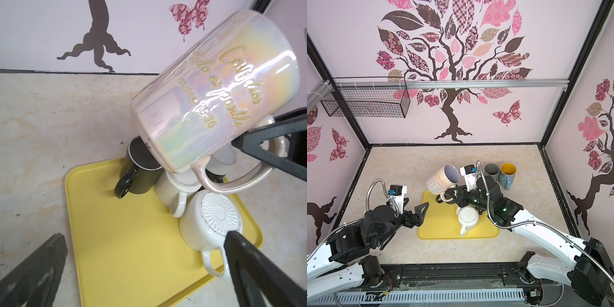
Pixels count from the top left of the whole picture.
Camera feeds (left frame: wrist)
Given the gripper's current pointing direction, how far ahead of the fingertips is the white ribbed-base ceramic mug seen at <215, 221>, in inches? 5.6 inches.
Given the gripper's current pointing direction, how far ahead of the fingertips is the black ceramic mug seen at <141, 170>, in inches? 7.6 inches.
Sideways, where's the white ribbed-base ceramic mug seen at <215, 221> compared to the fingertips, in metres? Right 0.120 metres.
